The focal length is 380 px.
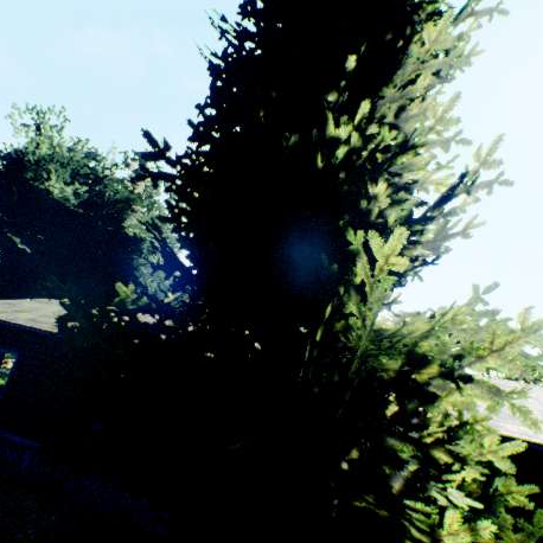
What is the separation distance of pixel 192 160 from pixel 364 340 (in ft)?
17.0

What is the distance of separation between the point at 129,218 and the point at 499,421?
31.3 meters

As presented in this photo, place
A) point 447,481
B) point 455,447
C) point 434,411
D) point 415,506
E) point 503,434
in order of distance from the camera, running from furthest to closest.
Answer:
point 503,434, point 455,447, point 447,481, point 434,411, point 415,506

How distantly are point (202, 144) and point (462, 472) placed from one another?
294 inches

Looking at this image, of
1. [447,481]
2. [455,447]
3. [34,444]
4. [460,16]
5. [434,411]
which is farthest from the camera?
[34,444]

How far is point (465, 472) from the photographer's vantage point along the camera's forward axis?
20.0ft

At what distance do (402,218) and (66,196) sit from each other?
27181mm

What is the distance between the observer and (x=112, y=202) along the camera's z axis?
30.1m

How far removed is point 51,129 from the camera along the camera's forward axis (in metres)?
27.5

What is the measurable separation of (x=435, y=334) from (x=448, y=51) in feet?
28.5

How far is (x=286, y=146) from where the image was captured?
589 cm

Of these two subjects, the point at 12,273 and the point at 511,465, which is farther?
the point at 12,273

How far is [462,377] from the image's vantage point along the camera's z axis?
14.8 ft

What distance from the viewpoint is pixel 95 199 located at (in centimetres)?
2862

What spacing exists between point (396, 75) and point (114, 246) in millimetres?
28210

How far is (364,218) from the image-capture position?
617 centimetres

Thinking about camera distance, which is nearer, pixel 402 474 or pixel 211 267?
pixel 402 474

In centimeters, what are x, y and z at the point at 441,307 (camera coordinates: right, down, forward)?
(275, 58, 644)

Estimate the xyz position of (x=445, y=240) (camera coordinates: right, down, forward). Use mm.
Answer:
(3687, -686, 8441)

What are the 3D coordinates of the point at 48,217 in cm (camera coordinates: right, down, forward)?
(-1705, -412, 2755)

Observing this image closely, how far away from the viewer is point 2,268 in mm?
31791

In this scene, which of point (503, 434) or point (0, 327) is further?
point (0, 327)

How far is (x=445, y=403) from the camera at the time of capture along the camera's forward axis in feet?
16.3
